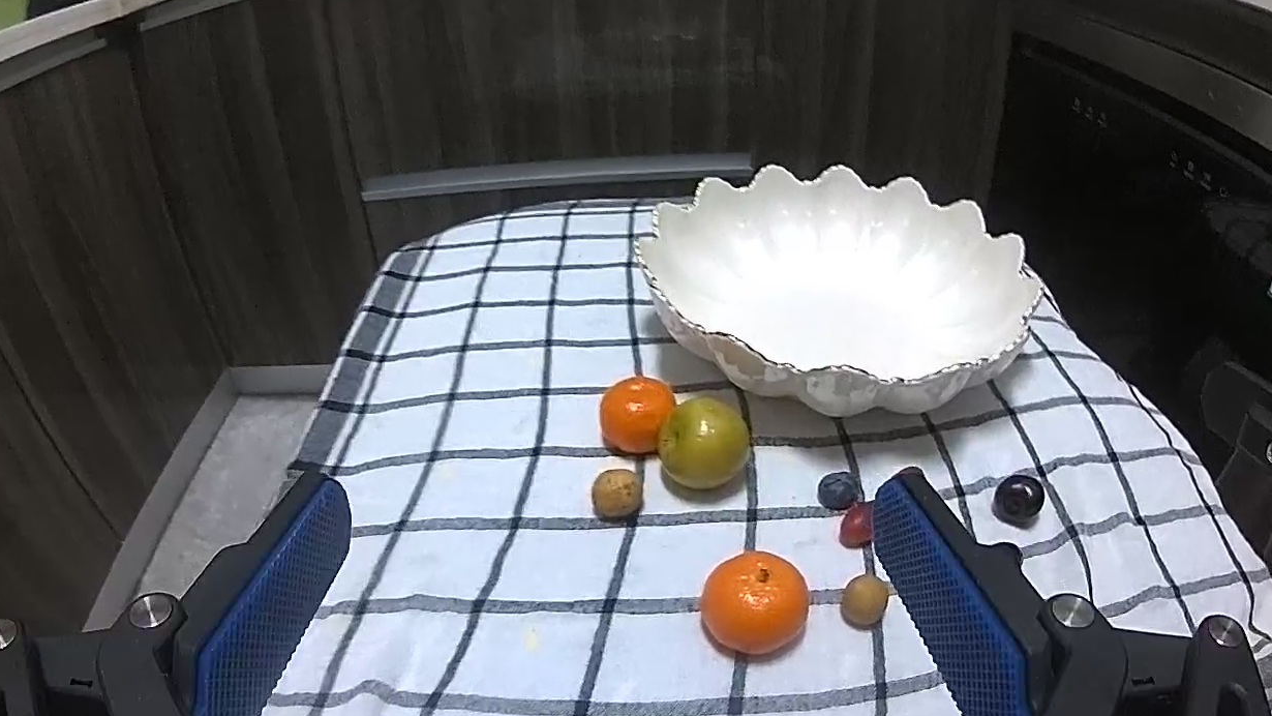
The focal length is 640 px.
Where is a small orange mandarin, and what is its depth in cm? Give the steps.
Location: (638, 407)
Edges: (617, 450), (649, 377)
Size in the image = √((649 - 617)² + (450 - 377)²) = 80 px
Physical size ≈ 4.5 cm
Distance = focal length × physical size / size in the image = 640 × 4.5 / 80 = 36.0 cm
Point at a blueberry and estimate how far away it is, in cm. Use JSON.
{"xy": [839, 490], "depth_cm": 30.6}
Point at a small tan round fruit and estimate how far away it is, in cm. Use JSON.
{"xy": [615, 496], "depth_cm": 30.9}
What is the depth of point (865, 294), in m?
0.48
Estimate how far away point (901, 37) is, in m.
0.80
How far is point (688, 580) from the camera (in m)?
0.28
